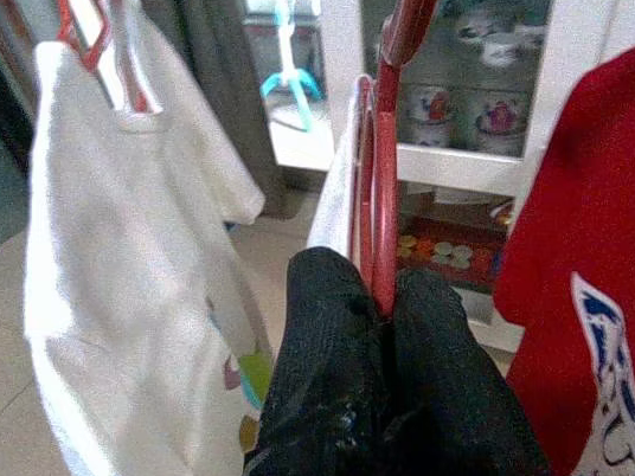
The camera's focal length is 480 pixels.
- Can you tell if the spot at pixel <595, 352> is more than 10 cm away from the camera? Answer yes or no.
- yes
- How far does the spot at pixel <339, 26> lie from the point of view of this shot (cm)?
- 66.8 cm from the camera.
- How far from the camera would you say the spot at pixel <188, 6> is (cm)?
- Somewhere near 104.4 cm.
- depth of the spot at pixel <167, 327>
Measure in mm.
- The depth is 299 mm.
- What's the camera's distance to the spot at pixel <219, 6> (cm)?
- 103.7 cm, roughly.
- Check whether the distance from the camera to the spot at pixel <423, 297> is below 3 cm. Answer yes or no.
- no
